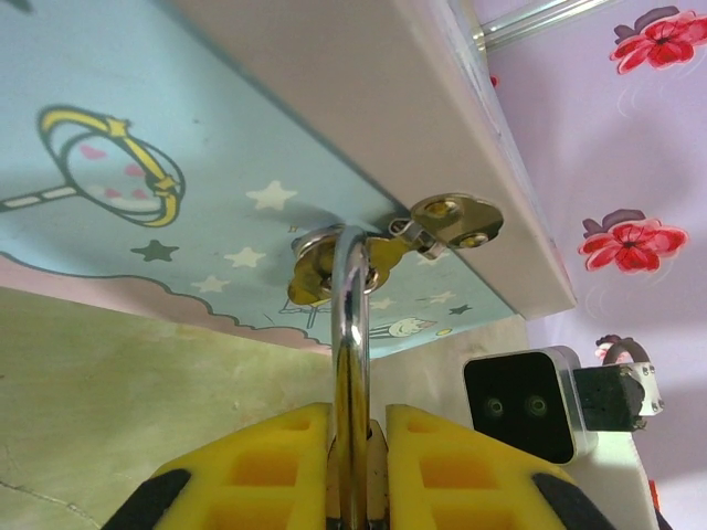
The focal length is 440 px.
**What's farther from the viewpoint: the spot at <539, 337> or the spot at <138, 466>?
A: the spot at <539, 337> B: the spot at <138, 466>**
A

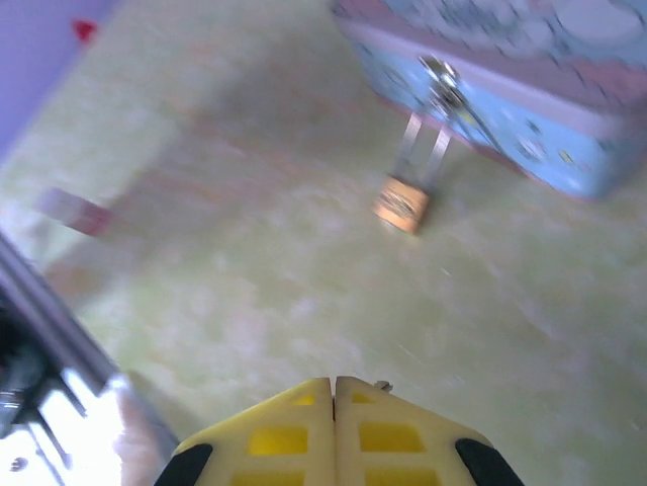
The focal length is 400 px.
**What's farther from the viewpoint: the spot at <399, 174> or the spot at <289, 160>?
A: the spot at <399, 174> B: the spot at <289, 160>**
B

